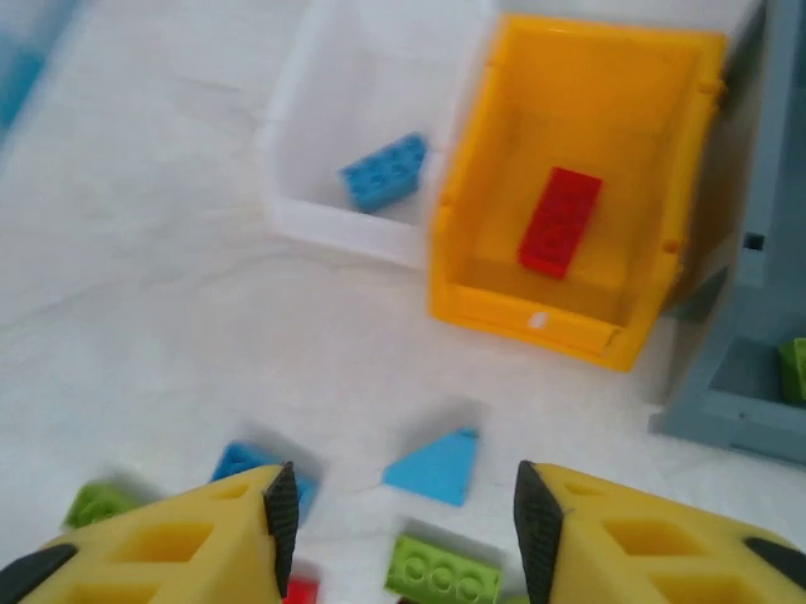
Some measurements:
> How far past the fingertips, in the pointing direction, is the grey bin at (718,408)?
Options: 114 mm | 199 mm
114 mm
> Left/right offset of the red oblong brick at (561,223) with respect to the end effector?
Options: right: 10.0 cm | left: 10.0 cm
right: 10.0 cm
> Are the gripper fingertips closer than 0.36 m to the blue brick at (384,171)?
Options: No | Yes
Yes
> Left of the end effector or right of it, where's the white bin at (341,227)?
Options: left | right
left
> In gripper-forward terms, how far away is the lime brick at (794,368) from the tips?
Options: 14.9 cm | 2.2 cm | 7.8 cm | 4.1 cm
14.9 cm
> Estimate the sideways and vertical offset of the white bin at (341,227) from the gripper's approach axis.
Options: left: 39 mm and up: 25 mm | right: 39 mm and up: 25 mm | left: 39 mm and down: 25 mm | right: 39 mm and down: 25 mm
left: 39 mm and down: 25 mm
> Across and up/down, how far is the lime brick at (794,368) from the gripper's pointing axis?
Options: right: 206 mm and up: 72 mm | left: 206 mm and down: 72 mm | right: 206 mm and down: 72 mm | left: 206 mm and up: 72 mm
right: 206 mm and down: 72 mm
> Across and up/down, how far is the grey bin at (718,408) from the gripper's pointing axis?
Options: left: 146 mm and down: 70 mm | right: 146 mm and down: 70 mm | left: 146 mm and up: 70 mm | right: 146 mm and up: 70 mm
right: 146 mm and down: 70 mm
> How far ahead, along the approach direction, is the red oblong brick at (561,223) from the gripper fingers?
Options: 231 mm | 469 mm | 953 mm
231 mm
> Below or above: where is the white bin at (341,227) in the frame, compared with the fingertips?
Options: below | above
above
